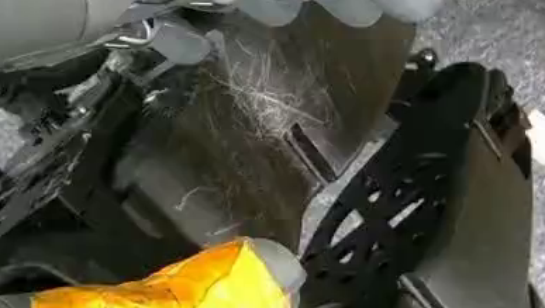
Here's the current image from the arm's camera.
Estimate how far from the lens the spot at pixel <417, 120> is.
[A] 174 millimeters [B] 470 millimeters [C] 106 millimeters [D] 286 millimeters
[B]
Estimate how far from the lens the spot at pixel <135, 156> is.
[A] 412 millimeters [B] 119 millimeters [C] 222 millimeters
[C]
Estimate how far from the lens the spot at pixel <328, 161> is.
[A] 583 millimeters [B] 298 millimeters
[B]
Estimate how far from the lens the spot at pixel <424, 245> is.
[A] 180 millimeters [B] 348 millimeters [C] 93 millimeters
[B]
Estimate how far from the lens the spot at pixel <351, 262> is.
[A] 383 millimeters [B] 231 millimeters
[A]
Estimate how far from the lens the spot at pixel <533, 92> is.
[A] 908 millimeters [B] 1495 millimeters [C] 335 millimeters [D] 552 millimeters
[A]
